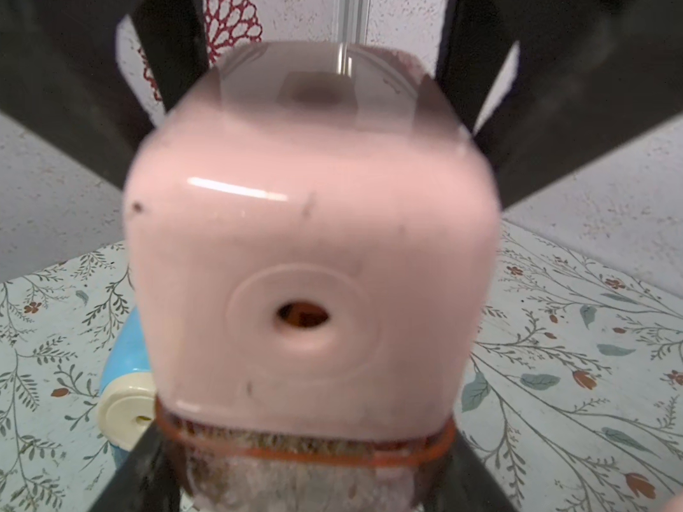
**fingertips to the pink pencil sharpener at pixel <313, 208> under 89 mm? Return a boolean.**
True

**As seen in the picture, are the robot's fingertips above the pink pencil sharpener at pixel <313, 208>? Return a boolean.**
False

